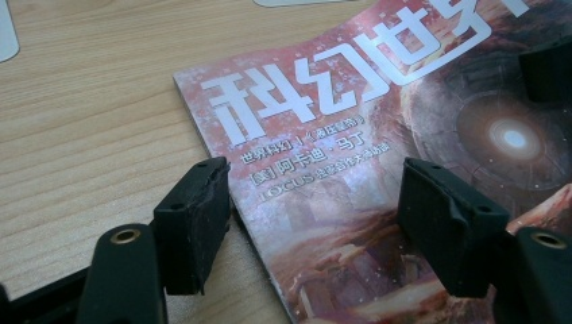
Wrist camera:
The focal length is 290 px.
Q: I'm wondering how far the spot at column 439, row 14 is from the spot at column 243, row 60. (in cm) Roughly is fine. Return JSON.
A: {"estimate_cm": 11}
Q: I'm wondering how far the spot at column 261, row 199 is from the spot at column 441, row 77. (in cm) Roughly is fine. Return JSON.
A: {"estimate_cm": 11}
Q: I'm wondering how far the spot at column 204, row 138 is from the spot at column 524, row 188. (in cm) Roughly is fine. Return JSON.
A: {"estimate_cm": 12}
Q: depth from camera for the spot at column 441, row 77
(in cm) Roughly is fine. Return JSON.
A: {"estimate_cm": 15}
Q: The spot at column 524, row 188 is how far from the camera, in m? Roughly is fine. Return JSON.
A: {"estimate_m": 0.10}
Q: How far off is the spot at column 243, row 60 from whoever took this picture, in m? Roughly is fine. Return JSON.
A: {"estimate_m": 0.16}
